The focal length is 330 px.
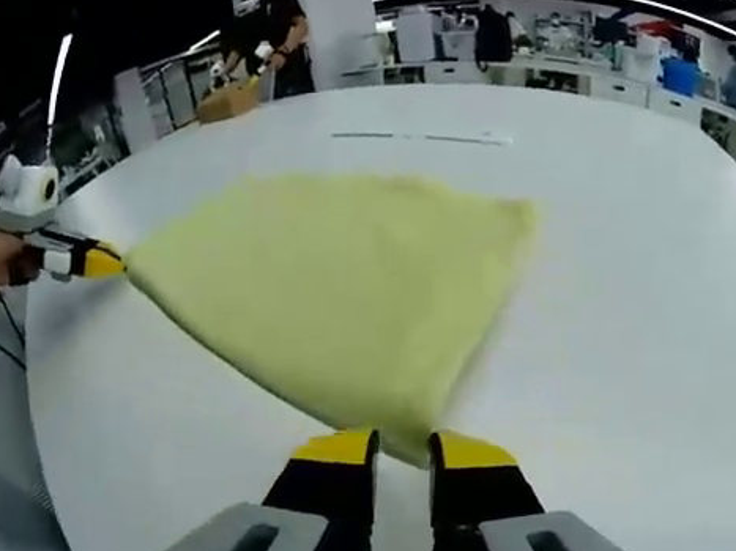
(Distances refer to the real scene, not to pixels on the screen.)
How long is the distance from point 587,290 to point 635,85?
2164 mm

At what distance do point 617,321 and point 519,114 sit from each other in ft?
1.675

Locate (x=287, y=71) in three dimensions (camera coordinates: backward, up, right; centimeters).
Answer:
(-139.8, 100.3, -41.9)

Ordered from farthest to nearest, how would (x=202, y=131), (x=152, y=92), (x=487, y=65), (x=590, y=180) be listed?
1. (x=152, y=92)
2. (x=487, y=65)
3. (x=202, y=131)
4. (x=590, y=180)

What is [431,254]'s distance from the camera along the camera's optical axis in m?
0.204

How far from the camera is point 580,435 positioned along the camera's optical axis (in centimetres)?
9.8

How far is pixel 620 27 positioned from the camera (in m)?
2.764

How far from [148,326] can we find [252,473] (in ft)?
0.500

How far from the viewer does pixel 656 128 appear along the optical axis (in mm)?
422

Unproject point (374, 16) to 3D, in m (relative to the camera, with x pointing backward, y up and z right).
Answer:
(-2.631, 2.619, -0.003)

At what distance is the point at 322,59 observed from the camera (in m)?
2.318

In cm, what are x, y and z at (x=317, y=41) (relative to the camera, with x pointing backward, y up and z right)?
(-222.8, 190.9, -45.8)

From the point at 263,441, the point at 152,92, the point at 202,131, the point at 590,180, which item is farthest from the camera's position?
the point at 152,92

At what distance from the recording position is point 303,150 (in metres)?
0.491

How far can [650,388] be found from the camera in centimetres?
10.0

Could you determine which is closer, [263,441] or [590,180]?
[263,441]

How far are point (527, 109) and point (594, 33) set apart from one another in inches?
204.58

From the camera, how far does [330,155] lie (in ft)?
1.458

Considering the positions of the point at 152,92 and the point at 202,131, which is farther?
the point at 152,92

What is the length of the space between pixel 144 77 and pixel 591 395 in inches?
255.51

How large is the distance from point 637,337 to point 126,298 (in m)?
0.371

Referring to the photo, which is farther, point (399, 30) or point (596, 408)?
point (399, 30)

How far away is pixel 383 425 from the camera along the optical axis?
126mm
